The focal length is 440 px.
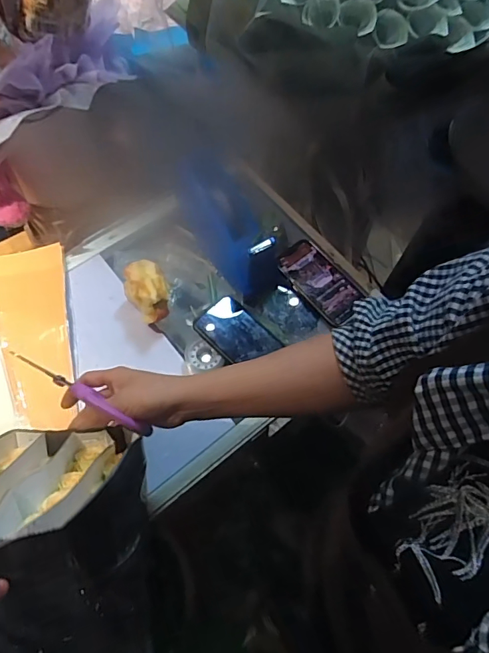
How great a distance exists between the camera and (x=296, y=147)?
774 millimetres

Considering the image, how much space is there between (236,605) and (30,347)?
2.726 feet

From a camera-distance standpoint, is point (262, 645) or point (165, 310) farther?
point (262, 645)

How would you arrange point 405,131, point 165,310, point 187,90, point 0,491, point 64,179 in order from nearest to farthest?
point 0,491 → point 165,310 → point 405,131 → point 187,90 → point 64,179

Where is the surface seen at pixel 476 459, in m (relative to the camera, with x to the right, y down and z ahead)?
(0.132, 0.075, 0.253)

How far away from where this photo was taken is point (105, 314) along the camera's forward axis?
64.8 centimetres

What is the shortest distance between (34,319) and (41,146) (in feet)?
1.61

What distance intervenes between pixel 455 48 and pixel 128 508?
65.7cm

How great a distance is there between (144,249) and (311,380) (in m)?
0.41

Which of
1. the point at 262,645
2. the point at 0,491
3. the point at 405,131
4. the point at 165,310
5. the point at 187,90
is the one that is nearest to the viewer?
the point at 0,491

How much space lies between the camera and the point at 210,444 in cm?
58.3

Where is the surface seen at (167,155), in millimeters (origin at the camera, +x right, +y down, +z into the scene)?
(-180, -396, 1035)

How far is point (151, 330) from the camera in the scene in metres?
0.64

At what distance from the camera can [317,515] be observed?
1185 millimetres

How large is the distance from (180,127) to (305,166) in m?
0.34

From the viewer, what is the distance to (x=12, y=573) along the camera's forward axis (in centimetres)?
33.6

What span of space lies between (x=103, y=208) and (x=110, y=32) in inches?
15.05

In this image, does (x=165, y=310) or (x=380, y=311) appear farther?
(x=165, y=310)

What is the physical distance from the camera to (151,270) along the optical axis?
0.62 meters

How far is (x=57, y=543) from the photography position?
1.205 ft

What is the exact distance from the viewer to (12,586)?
0.33 m

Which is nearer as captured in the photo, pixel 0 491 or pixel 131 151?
pixel 0 491

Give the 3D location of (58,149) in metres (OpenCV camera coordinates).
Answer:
(-0.394, -0.376, 0.944)
